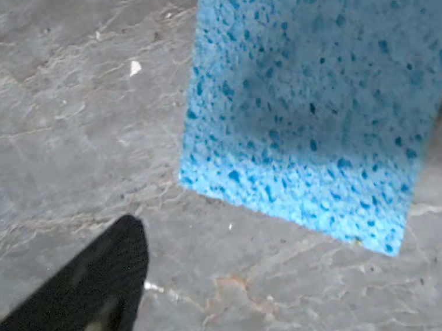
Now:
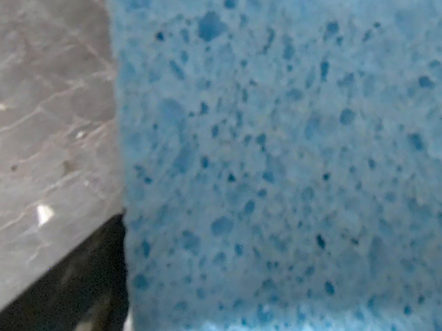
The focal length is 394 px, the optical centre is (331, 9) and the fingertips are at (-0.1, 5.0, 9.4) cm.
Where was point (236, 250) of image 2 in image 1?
[256, 102]
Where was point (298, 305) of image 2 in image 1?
[290, 154]
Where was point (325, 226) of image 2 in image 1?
[317, 97]
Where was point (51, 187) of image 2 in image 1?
[143, 48]
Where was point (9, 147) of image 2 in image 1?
[123, 16]
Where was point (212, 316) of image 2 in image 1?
[232, 149]
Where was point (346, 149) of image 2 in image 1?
[337, 43]
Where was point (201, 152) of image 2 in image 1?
[245, 27]
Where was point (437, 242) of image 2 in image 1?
[390, 125]
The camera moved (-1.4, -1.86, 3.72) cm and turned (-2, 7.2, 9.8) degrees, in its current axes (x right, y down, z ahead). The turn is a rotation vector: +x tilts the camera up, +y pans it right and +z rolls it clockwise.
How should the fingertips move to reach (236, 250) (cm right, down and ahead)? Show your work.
Match in image 1: (256, 102)
Lens distortion: small
With the camera's turn undone = (256, 102) rotated by (2, -7.2, -9.8) degrees = (221, 106)
Parallax in y = 106 − 250 = -144 px
Pixels from centre = 106 − 9 = 97 px
Depth = (focal length × move down − pixels from centre × move ahead) / parallax = (394 × (-1.86) − 97 × 3.72) / (-144) = (-732.84 − 360.84) / (-144) = -1093.68 / (-144) = 7.6 cm
Right of the camera ≈ -1.8 cm
Down from the camera ≈ 4.3 cm
Offset = (right, down, depth) − fingertips = (-1.8, 4.3, 7.6) − (-0.1, 5.0, 9.4) = (-1.7, -0.7, -1.8) cm
Between the fingers? maybe
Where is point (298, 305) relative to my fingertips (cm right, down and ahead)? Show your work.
Match in image 1: (290, 154)
Lens distortion: small
With the camera's turn undone = (290, 154) rotated by (2, -7.2, -9.8) degrees = (265, 150)
Parallax in y = 150 − 305 = -155 px
Pixels from centre = 150 − 9 = 141 px
Depth = (focal length × move down − pixels from centre × move ahead) / parallax = (394 × (-1.86) − 141 × 3.72) / (-155) = (-732.84 − 524.52) / (-155) = -1257.36 / (-155) = 8.1 cm
Right of the camera ≈ -0.7 cm
Down from the camera ≈ 5.7 cm
Offset = (right, down, depth) − fingertips = (-0.7, 5.7, 8.1) − (-0.1, 5.0, 9.4) = (-0.6, 0.7, -1.3) cm
Between the fingers? yes
